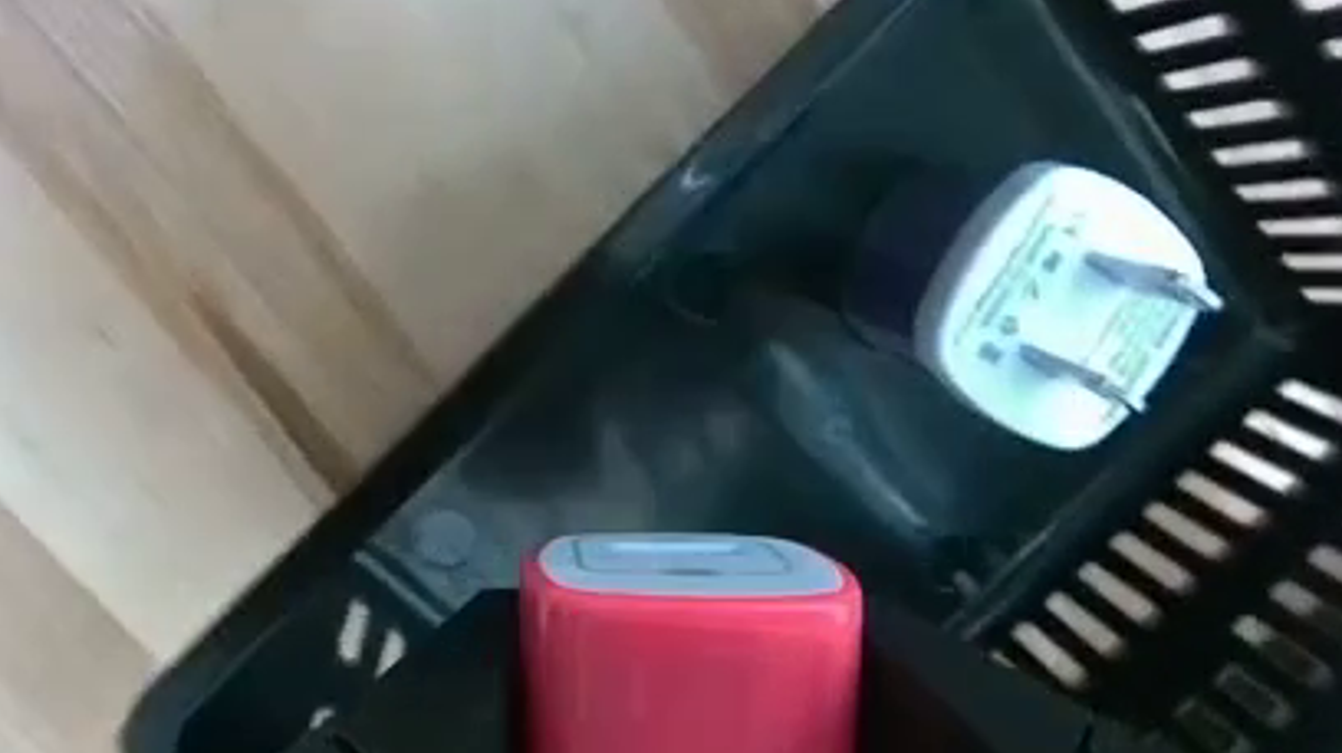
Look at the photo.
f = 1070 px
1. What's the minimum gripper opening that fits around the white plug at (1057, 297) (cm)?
3.0 centimeters
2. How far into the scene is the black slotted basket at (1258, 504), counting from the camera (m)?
0.156 meters.
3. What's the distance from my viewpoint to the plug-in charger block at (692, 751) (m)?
0.083 meters.
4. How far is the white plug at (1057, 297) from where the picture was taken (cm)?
The camera is 12.4 centimeters from the white plug at (1057, 297).
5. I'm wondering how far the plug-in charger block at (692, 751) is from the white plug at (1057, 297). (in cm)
About 7.5 centimeters.
